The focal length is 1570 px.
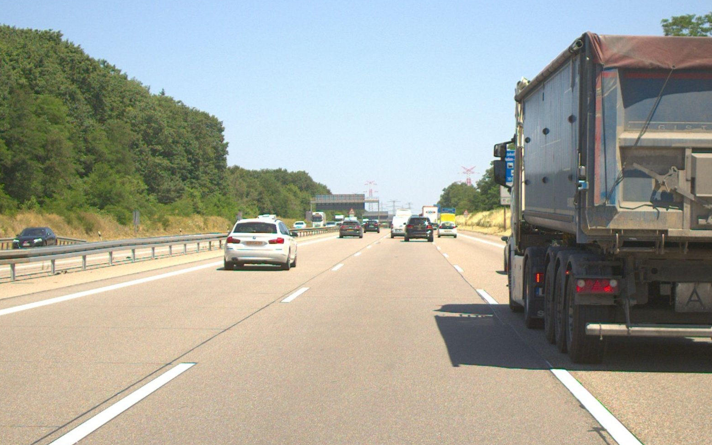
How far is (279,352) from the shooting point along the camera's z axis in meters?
17.4

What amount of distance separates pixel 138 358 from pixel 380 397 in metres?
4.07

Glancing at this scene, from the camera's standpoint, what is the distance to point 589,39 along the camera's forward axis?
50.5 feet

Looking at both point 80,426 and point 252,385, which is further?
point 252,385

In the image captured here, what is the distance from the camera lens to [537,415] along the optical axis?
12.2 metres

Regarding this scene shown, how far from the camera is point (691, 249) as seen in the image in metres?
14.3

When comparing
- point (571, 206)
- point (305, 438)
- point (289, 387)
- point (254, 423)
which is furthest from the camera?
point (571, 206)

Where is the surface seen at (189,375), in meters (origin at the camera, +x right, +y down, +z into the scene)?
(-1.57, 1.44, 14.88)

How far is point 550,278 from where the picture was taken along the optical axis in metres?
20.7

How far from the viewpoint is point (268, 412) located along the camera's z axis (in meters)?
12.2

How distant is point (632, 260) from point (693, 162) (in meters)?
1.31

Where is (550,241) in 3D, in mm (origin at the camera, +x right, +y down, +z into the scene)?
(2975, 290, 23951)

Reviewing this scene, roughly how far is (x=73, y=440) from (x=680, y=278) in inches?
263

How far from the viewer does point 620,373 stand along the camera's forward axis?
50.3 ft

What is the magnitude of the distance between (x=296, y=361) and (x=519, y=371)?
7.72ft

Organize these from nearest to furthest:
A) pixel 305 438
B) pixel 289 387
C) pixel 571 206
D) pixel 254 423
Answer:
pixel 305 438 < pixel 254 423 < pixel 289 387 < pixel 571 206

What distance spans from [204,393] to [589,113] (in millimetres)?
4885

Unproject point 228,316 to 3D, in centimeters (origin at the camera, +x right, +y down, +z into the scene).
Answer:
(-186, 137, 2296)

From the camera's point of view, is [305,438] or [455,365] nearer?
[305,438]

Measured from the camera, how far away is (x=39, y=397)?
12937mm

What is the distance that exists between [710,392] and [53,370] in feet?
20.4

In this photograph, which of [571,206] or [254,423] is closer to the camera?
[254,423]

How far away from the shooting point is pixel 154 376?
14794 mm
